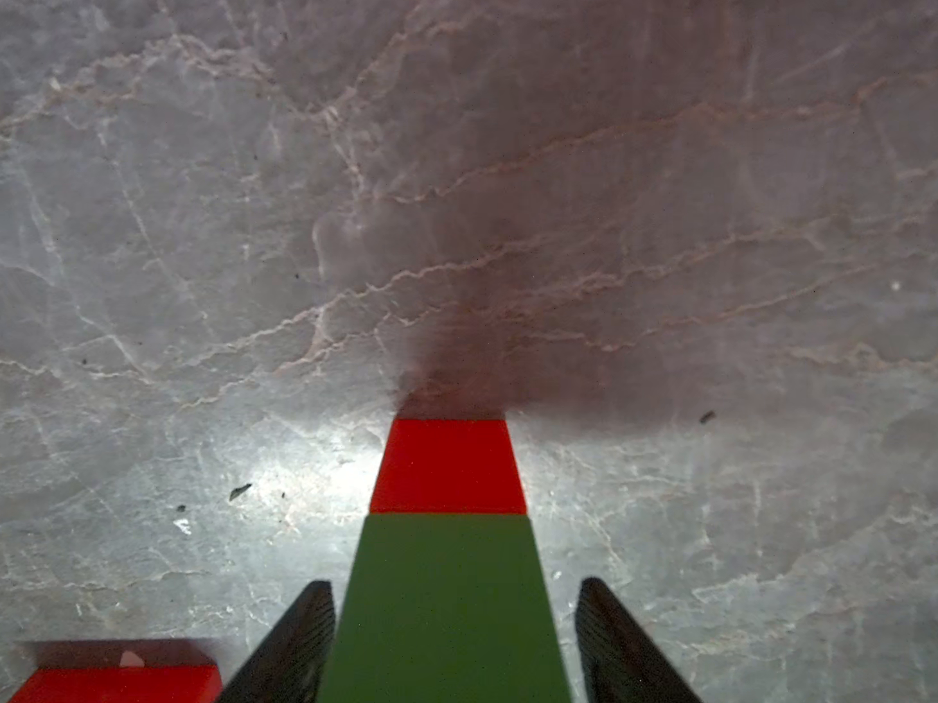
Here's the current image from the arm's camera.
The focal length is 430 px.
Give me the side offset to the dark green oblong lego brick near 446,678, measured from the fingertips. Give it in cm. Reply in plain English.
Maybe 0.1 cm left.
